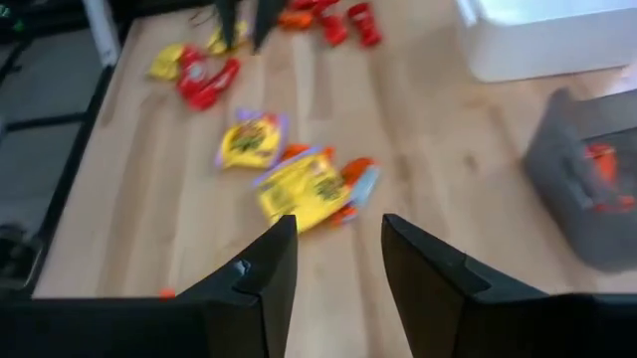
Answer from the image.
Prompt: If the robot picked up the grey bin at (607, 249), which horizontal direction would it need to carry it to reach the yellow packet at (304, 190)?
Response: Left

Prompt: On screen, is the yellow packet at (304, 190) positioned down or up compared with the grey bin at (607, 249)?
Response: Up

